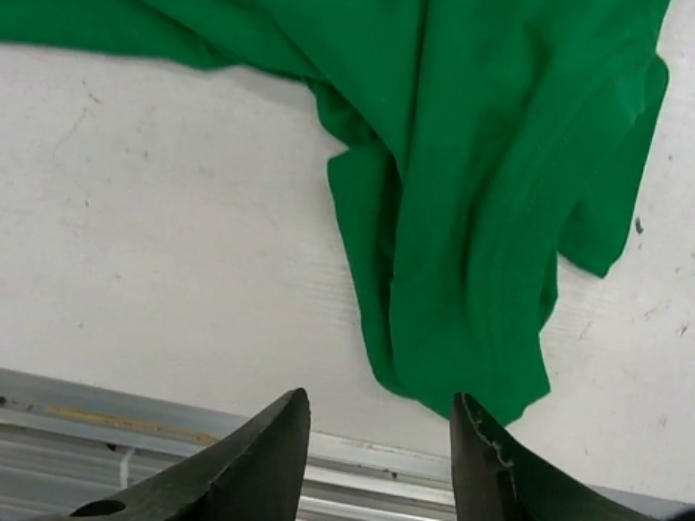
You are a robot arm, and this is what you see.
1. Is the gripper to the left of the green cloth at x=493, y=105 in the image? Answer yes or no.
Yes
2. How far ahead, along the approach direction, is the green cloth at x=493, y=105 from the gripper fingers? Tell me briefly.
The approach-axis offset between the TCP and the green cloth at x=493, y=105 is 15.4 cm.
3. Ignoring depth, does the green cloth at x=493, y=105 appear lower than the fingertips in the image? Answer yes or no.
No.
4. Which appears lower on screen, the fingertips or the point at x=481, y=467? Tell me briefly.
The point at x=481, y=467 is lower in the 2D image.
